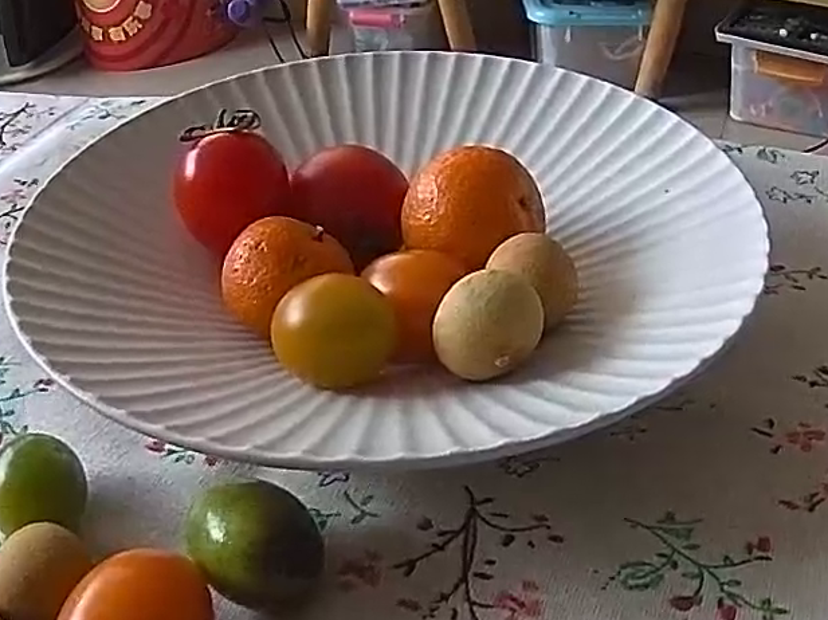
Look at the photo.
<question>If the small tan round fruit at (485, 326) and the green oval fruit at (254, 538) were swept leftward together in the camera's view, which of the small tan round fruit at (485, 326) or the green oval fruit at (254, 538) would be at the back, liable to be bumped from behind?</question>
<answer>the small tan round fruit</answer>
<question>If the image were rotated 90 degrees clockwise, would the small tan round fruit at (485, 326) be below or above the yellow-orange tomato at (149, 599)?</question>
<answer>below</answer>
